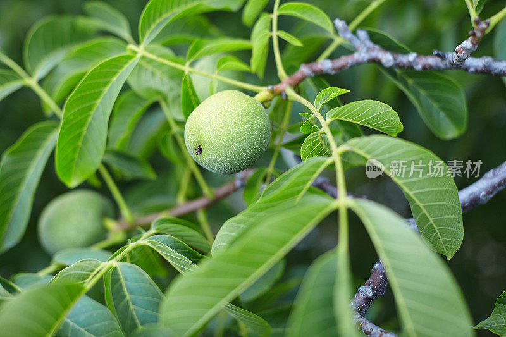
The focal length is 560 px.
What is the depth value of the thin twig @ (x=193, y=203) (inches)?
Maybe 15.5in.
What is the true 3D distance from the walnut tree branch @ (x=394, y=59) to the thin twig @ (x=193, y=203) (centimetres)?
About 17.0cm, straight-line.
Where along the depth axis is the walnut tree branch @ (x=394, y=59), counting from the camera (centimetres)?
Approximately 31.1cm.
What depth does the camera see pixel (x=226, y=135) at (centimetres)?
I'd say 25.9cm.
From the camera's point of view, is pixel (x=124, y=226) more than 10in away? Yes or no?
Yes
